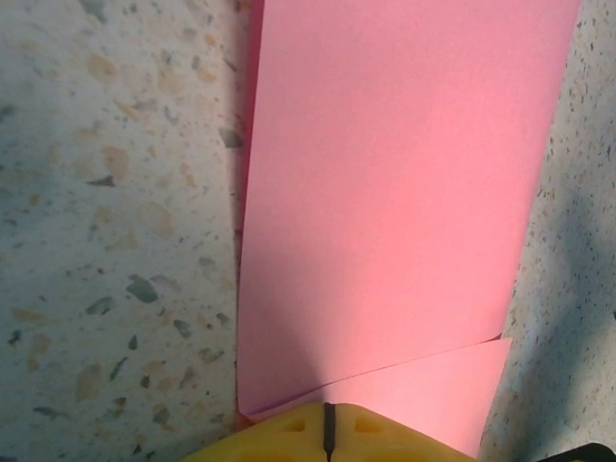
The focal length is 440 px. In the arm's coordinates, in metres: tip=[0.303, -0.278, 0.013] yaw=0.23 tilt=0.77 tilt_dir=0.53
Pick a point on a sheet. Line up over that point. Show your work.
Sheet: pixel (403, 201)
Spot straight below the gripper: (321, 420)
Error right in the picture ≈ 0.022 m
Error up in the picture ≈ 0.046 m
Picture right, in the arm's axes = (cos(yaw), sin(yaw)) = (cos(0.23), sin(0.23)) = (0.974, 0.228)
Picture up, in the arm's axes = (-sin(yaw), cos(yaw)) = (-0.228, 0.974)
Move = error right · picture right + error up · picture up = 0.022 · (0.974, 0.228) + 0.046 · (-0.228, 0.974) = (0.011, 0.050) m
Goal = tip + move = (0.303, -0.278) + (0.011, 0.050) = (0.314, -0.228) m
Length of the move = √(0.011² + 0.050²) = 0.051 m
Lined up to begin with (within 0.02 m)? 0.051 ≥ 0.02, so no
